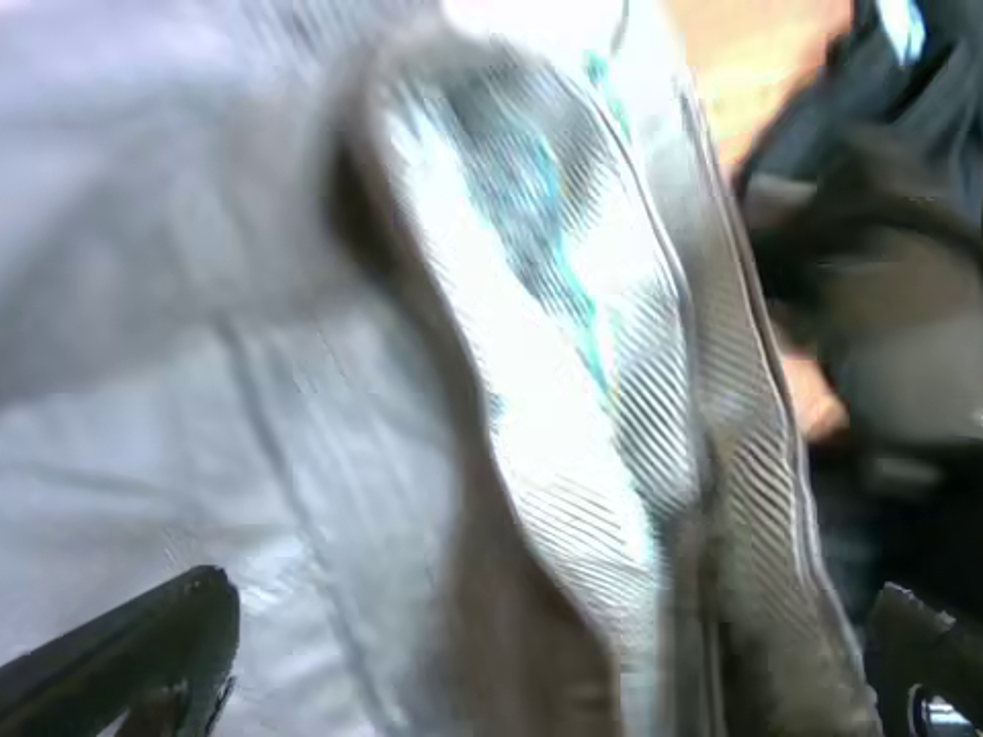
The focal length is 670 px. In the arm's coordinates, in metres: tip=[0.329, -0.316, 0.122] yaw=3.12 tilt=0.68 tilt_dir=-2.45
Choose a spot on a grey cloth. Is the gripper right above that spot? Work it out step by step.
Grey cloth: at (179, 387)
Spot straight below the gripper: (335, 464)
Offset right in the image ≈ -0.042 m
Offset up in the image ≈ 0.025 m
Image right, in the arm's axes = (cos(yaw), sin(yaw)) = (cos(3.12), sin(3.12)) = (-1.000, 0.022)
Image up, in the arm's axes = (-sin(yaw), cos(yaw)) = (-0.022, -1.000)
Move = offset right × image right + offset up × image up = -0.042 × (-1.000, 0.022) + 0.025 × (-0.022, -1.000) = (0.041, -0.026) m
Target = tip + move = (0.329, -0.316) + (0.041, -0.026) = (0.370, -0.342) m
Distance to move = √(0.041² + (-0.026)²) = 0.049 m
Lined up (within 0.02 m)? 0.049 ≥ 0.02, so no
